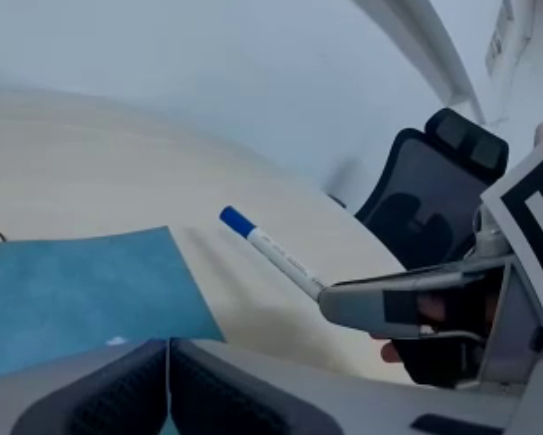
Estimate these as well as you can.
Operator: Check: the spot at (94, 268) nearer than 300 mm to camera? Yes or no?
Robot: yes
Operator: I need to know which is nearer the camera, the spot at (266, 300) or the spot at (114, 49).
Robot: spot at (266, 300)
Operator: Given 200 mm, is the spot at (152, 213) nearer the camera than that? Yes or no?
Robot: no
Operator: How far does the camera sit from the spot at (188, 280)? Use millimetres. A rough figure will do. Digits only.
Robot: 215
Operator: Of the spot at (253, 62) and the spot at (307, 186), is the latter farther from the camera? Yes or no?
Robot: no
